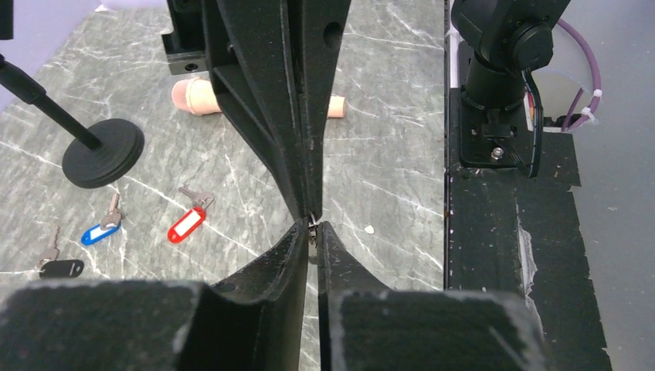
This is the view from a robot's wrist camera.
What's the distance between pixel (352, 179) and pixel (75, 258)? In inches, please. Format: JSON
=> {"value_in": 13.1}
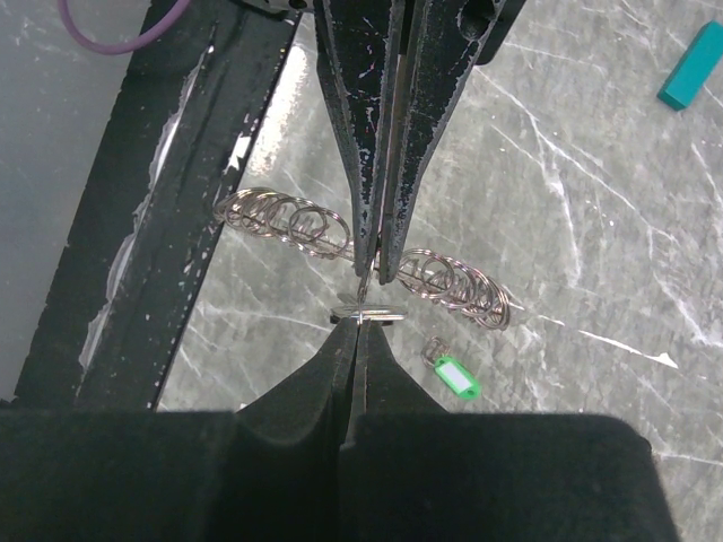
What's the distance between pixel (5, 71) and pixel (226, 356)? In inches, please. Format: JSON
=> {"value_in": 12.1}
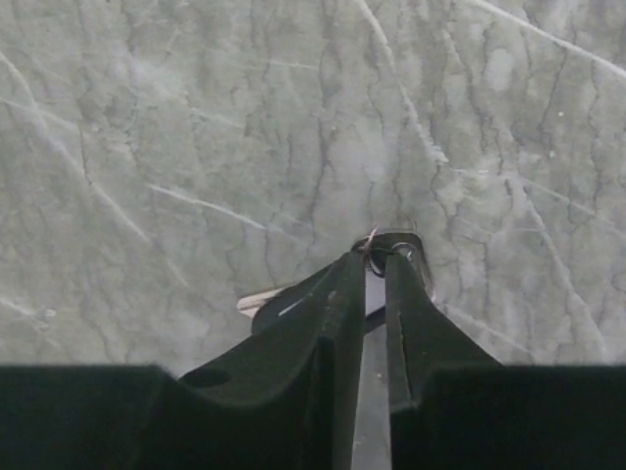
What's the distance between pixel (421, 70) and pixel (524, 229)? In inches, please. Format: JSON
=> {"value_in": 2.0}
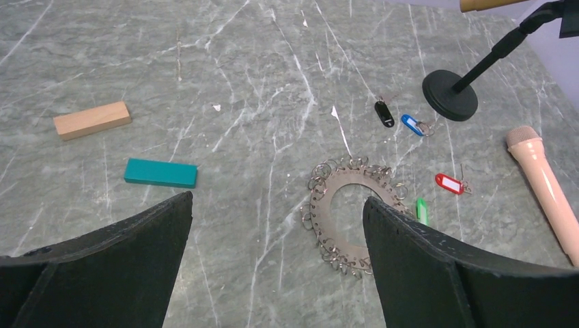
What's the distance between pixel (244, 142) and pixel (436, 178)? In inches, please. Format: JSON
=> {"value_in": 11.8}
